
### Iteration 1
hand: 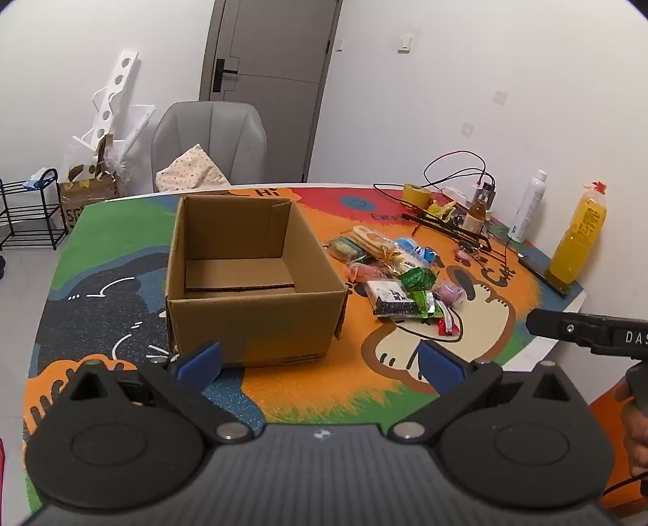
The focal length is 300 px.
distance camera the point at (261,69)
about 171.4 cm
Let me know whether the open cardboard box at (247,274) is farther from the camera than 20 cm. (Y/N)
Y
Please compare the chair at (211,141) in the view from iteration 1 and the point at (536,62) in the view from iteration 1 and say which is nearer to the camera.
the point at (536,62) in the view from iteration 1

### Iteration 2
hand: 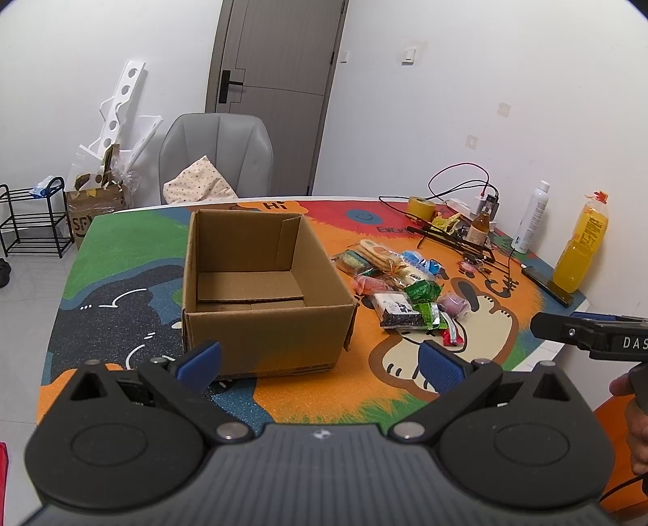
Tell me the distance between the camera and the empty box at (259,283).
about 43.8 cm
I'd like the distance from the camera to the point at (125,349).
about 29.2 cm
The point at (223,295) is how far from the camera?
about 39.7 cm
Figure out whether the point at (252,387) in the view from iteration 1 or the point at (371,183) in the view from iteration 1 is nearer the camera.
the point at (252,387) in the view from iteration 1
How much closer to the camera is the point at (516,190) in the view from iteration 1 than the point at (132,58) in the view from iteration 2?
39.8 cm

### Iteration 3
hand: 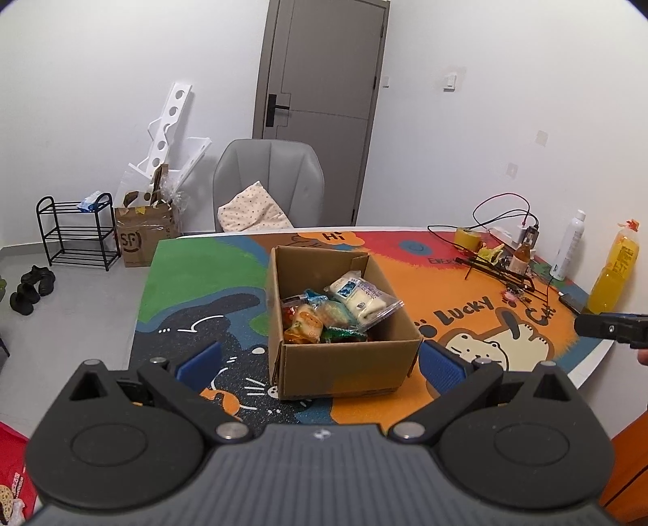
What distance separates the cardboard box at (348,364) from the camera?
about 30.9 cm
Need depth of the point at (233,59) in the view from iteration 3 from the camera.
about 159.5 cm
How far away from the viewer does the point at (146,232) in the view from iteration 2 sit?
about 51.7 cm
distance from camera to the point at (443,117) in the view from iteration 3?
about 138.6 cm
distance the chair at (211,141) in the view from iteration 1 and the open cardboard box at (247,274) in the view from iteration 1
about 97.1 cm
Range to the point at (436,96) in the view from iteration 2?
about 114.5 cm
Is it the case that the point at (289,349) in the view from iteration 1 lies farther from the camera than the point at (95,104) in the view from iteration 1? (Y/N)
N
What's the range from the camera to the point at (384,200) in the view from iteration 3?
about 207.1 cm
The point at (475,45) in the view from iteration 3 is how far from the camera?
about 102.8 cm
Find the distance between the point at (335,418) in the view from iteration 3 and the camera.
about 32.6 cm
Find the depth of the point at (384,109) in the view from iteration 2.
about 149.3 cm
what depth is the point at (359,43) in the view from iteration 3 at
about 175.6 cm
